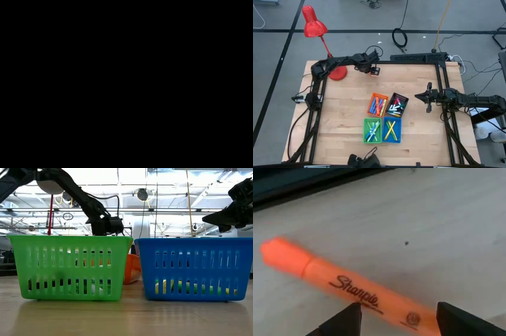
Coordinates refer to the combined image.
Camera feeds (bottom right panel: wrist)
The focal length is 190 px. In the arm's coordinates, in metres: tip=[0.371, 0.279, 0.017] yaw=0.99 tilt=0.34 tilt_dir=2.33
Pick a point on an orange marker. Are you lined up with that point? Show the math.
Orange marker: at (349, 289)
Going straight down, the gripper lands at: (397, 309)
Error right in the picture ≈ -0.027 m
Error up in the picture ≈ 0.011 m
Picture right, in the arm's axes = (cos(yaw), sin(yaw)) = (cos(0.99), sin(0.99)) = (0.549, 0.836)
Picture up, in the arm's axes = (-sin(yaw), cos(yaw)) = (-0.836, 0.549)
Move = error right × picture right + error up × picture up = -0.027 × (0.549, 0.836) + 0.011 × (-0.836, 0.549) = (-0.024, -0.017) m
New position = tip + move = (0.371, 0.279) + (-0.024, -0.017) = (0.347, 0.262) m
Length of the move = √((-0.024)² + (-0.017)²) = 0.029 m
Lined up (within 0.02 m)? 0.029 ≥ 0.02, so no
